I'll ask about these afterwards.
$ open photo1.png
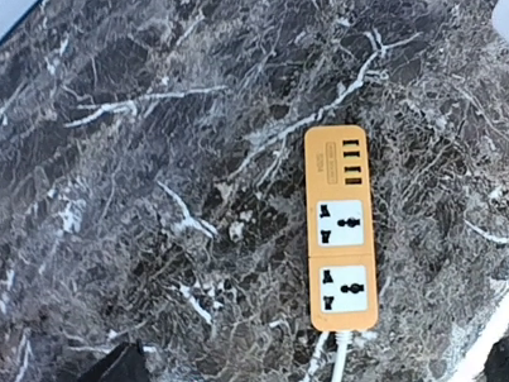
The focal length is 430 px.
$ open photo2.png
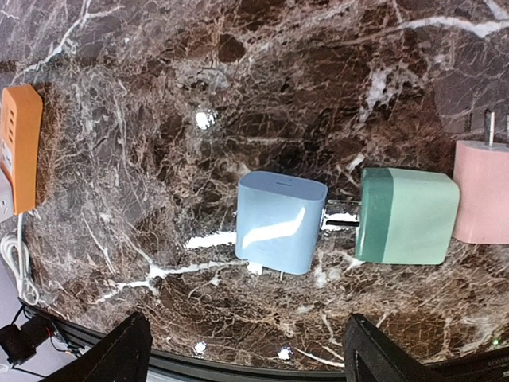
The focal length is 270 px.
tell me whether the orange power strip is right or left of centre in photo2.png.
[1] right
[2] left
2

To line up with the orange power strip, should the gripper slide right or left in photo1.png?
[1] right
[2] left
1

